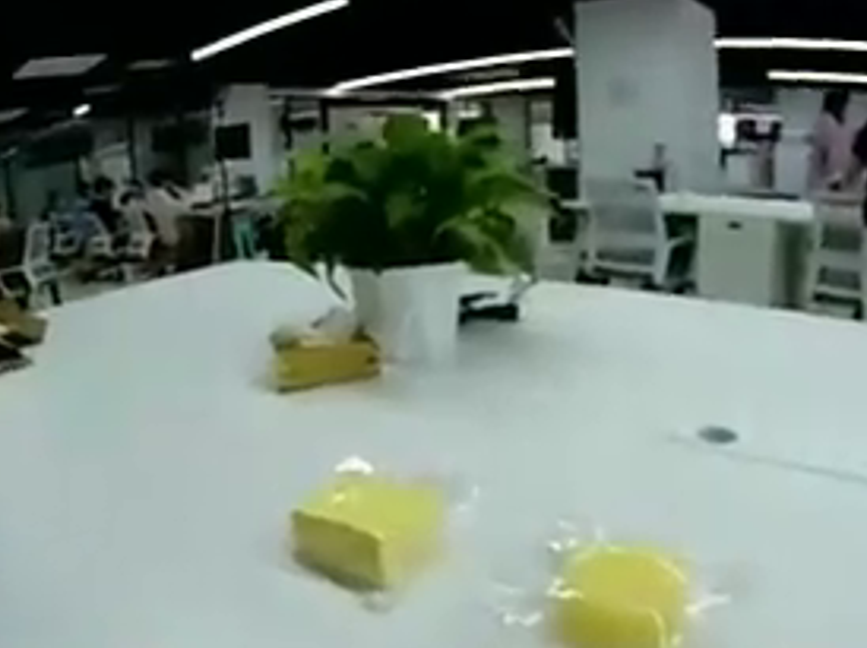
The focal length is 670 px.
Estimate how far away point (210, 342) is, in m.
1.067
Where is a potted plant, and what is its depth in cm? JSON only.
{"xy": [416, 207], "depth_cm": 79.5}
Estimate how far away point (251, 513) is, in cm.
52.8
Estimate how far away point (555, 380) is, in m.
0.804
